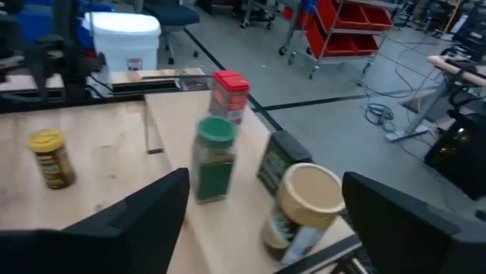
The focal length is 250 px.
| finger-to-green-lidded jar at (213,151) gap | 0.160 metres |
| estimated depth of the lid at (46,139) | 0.393 metres |
| the tall tan cylindrical jar at (307,206) distance from viewpoint | 0.209 metres |
| gripper-frame in-plane fingertip move to the tall tan cylindrical jar at (307,206) | right by 0.043 metres, then down by 0.071 metres |
